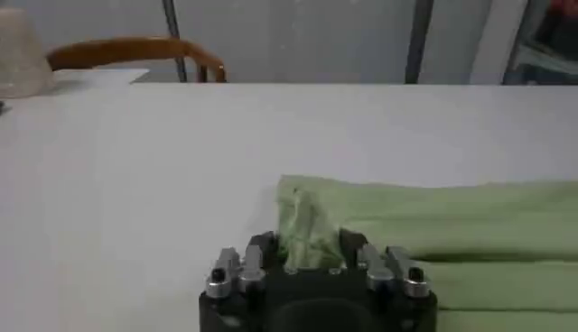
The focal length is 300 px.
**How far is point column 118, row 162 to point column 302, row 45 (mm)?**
1356

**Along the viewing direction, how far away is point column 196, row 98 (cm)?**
48

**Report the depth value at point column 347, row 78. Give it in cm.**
158

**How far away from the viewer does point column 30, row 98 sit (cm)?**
51

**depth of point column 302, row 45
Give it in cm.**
151

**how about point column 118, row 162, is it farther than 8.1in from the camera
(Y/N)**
Y

